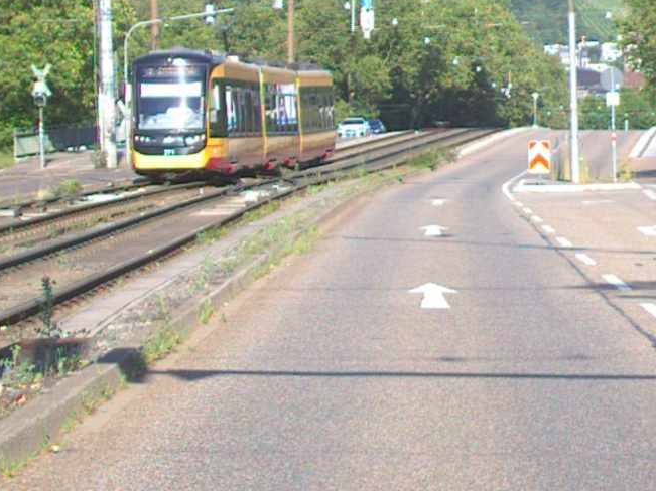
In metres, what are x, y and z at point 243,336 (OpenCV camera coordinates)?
(-0.63, 0.67, 25.80)

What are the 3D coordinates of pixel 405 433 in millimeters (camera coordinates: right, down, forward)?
(393, 943, 17468)

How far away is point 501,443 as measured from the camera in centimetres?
1688

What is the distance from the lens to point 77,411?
17.0 meters

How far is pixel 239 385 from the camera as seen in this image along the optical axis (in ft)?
67.1

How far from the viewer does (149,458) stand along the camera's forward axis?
16111 mm

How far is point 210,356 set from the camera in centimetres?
2337

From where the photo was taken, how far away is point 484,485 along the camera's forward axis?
14880 millimetres

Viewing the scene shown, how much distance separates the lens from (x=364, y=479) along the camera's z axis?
594 inches

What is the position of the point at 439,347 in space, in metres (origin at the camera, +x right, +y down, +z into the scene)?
(0.79, 0.72, 24.40)

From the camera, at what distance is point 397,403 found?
19.4 meters

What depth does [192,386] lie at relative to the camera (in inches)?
805
